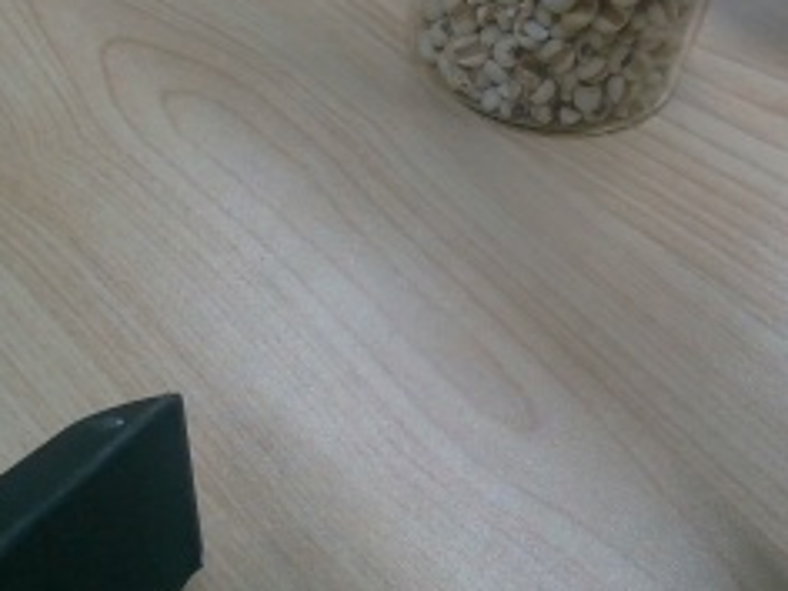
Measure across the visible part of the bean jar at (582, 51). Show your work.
Actual size ≈ 5.7 cm
Edge pixels: (419, 51), (686, 51)
Size in pixels = 686 - 419 = 267 px
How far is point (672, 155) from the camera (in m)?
0.16
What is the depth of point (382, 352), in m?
0.13
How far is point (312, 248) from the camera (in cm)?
13.6
